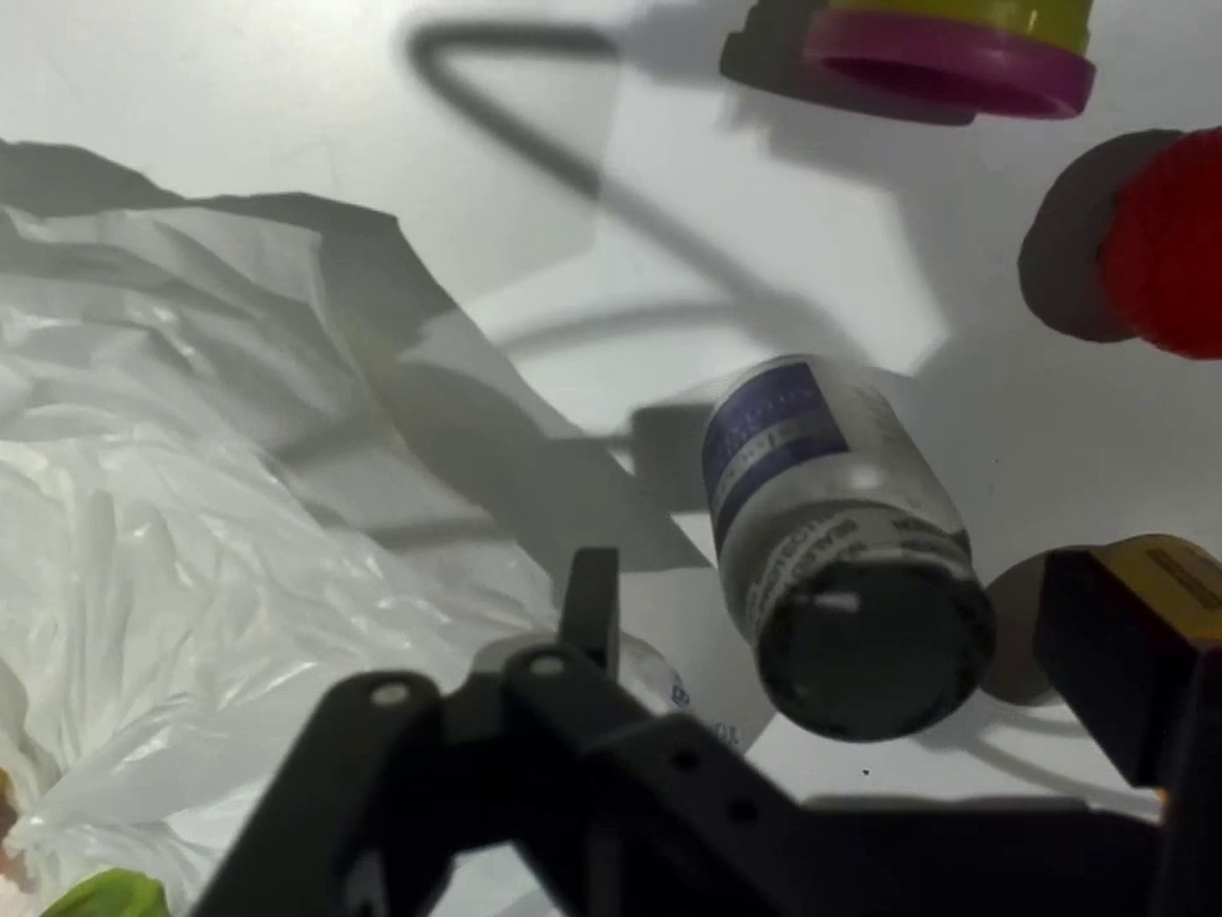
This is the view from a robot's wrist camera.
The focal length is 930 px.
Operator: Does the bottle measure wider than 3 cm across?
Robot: yes
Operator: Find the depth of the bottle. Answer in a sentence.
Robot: It's 16.8 cm away.
